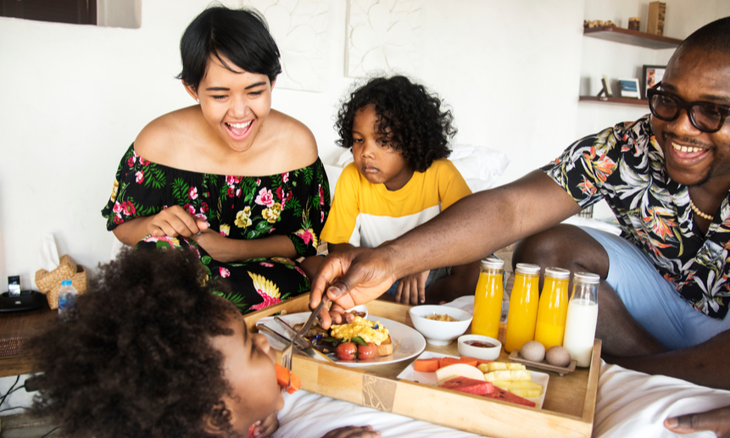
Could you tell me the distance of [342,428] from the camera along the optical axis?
1.04 m

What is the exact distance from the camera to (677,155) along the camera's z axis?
1.48 metres

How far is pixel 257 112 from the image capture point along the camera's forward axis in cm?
201

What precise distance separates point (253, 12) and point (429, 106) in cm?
94

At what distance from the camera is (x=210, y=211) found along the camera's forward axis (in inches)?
85.9

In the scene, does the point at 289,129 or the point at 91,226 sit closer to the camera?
the point at 289,129

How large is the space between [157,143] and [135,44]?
1.07 metres

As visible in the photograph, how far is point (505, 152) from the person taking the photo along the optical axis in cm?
443

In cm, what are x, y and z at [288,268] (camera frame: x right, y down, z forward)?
(-30, 20, 207)

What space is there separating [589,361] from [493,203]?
24.4 inches

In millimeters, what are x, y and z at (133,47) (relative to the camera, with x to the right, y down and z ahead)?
(-1272, -942, 2846)

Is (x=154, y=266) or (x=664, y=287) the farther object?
(x=664, y=287)

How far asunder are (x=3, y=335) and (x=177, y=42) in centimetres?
173

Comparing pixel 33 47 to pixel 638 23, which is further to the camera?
pixel 638 23

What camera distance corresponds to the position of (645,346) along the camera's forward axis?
1.59m

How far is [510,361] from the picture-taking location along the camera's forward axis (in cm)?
127

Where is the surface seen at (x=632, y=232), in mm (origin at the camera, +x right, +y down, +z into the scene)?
(992, 50, 1905)

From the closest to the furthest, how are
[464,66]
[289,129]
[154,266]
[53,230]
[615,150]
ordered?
[154,266] < [615,150] < [289,129] < [53,230] < [464,66]

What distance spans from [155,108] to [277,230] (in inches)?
48.7

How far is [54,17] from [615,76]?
496 centimetres

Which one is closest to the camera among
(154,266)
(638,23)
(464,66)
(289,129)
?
(154,266)

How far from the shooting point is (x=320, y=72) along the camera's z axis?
11.1ft

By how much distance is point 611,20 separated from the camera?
16.9 ft
